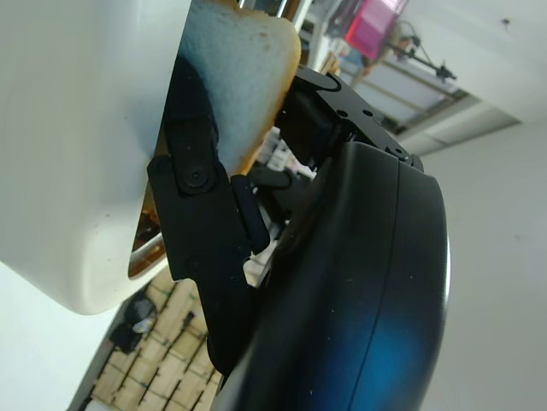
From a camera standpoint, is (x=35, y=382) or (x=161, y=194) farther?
(x=35, y=382)

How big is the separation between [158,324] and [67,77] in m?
3.105

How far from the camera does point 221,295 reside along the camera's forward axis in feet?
0.228

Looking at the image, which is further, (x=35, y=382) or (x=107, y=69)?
(x=35, y=382)

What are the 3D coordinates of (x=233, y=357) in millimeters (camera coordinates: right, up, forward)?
(-8, -40, 67)

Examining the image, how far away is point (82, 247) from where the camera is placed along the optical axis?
8.6 centimetres

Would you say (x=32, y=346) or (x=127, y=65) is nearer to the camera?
(x=127, y=65)

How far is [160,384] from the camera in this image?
2.675 meters

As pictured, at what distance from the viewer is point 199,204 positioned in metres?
0.075

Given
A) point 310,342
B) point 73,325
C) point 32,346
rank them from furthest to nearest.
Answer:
point 73,325, point 32,346, point 310,342

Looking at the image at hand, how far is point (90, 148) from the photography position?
0.070 metres

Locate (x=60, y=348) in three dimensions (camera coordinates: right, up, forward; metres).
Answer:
(-0.345, -0.245, 0.423)

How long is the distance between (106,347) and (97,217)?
10.945 feet

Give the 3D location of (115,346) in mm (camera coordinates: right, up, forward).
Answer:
(-1566, -1497, 2662)

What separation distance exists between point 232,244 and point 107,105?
0.048m

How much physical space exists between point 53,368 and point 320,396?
59.3 cm

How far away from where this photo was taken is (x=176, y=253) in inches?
2.85

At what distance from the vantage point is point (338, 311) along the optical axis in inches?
2.14

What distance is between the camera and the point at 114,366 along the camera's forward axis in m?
2.680

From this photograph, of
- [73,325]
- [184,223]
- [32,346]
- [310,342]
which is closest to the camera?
[310,342]

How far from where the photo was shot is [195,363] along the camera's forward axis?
2.709 m

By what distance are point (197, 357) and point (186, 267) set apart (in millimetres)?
3174

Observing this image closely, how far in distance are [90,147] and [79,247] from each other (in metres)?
0.037
